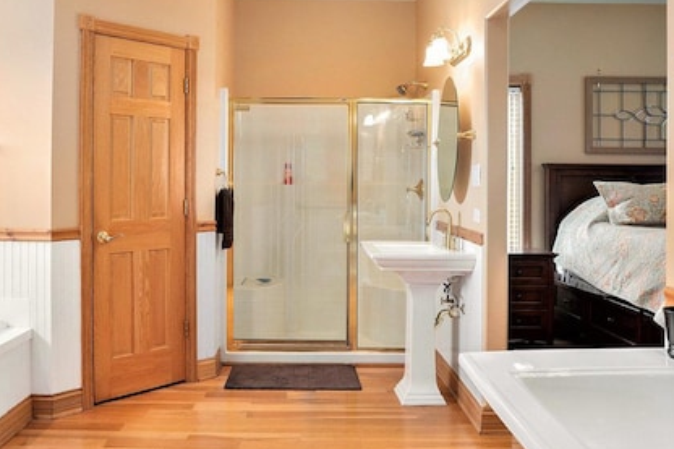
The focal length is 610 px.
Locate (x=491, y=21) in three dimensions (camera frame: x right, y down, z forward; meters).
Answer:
(0.77, -1.02, 3.10)

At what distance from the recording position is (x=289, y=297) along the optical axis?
4410 millimetres

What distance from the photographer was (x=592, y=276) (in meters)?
4.30

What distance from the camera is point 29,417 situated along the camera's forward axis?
10.00ft

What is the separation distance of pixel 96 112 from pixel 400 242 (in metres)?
2.16

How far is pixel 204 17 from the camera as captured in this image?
12.0 ft

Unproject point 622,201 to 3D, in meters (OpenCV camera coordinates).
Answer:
(2.03, -0.17, 4.56)

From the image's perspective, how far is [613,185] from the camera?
4.70m

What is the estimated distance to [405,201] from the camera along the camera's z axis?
435 centimetres

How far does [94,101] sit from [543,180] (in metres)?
3.51

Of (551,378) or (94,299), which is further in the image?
(94,299)

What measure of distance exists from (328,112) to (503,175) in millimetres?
1547

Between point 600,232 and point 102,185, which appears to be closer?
point 102,185

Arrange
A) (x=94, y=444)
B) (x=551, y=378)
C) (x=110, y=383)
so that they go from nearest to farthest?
(x=551, y=378), (x=94, y=444), (x=110, y=383)

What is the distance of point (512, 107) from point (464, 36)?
1.74 metres

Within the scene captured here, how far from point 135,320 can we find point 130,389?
391mm

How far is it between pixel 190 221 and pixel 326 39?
6.74 feet

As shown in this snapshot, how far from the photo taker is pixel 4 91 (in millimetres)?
2963

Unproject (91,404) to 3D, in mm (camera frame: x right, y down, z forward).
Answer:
(-1329, 971, 3242)

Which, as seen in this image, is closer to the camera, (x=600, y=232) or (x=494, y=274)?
(x=494, y=274)

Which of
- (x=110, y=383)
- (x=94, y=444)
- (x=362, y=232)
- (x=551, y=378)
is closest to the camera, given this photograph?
(x=551, y=378)

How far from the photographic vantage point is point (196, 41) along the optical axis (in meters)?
3.60

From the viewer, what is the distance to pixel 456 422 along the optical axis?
3.24m
